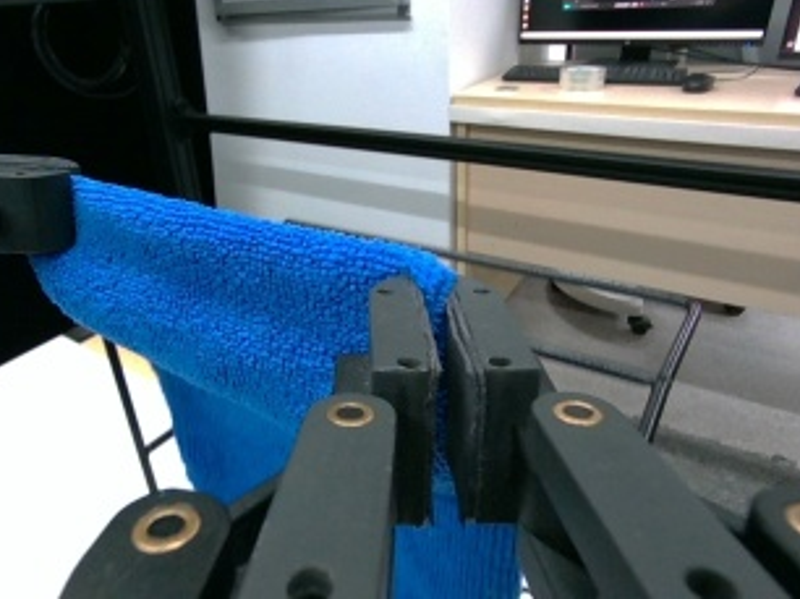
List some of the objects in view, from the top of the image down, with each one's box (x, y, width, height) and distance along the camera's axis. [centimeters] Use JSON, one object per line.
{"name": "black keyboard", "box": [502, 63, 183, 23], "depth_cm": 140.0}
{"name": "black computer mouse", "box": [682, 73, 34, 21], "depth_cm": 125.9}

